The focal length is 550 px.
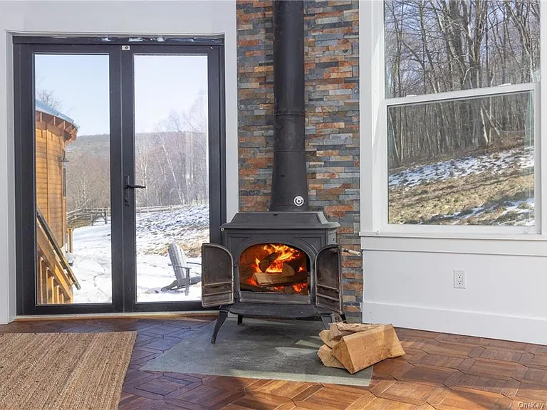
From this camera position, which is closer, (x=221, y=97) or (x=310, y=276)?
(x=310, y=276)

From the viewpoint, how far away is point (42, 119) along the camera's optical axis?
157 inches

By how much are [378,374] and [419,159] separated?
62.4 inches

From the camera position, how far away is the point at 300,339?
10.6 feet

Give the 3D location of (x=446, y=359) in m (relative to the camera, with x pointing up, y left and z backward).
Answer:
(-0.79, -0.89, -2.84)

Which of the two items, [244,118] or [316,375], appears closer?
[316,375]

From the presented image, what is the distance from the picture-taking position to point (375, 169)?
3680 mm

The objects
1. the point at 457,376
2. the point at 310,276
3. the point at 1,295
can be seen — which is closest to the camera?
the point at 457,376

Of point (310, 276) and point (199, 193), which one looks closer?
point (310, 276)

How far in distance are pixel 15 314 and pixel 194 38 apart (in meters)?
2.36

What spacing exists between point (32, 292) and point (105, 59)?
1762 mm

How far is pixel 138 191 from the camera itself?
4023mm

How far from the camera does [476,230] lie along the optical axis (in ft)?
11.3

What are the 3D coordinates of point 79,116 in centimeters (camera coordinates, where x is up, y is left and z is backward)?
(64, 141, -400)

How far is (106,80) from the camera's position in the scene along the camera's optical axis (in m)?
4.00

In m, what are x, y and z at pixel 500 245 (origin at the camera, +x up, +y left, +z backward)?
(-0.24, -1.34, -3.25)

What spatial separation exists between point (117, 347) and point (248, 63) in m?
2.08

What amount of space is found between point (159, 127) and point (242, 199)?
2.70 ft

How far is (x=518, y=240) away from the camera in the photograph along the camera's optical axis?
3.19 metres

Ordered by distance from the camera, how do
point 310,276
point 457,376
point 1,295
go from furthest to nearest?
point 1,295, point 310,276, point 457,376

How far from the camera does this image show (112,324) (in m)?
3.71

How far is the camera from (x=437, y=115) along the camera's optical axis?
140 inches

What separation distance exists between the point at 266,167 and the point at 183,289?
1087mm
